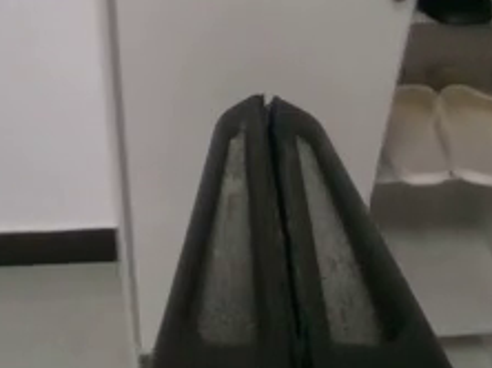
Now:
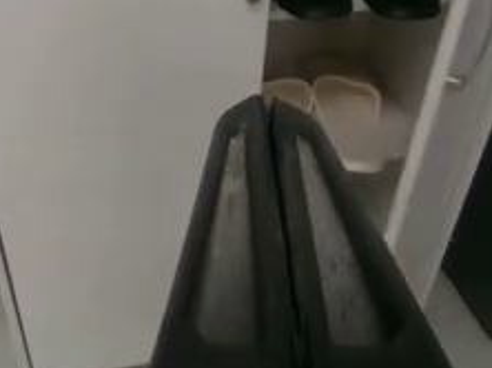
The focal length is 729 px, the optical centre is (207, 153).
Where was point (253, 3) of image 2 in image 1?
[398, 4]
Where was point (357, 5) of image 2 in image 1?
out of view
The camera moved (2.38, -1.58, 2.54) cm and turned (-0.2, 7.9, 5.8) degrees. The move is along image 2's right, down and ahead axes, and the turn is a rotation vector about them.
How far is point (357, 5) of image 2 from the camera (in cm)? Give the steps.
In image 1: out of view, so can't triangulate
Estimated depth ≈ 71.3 cm
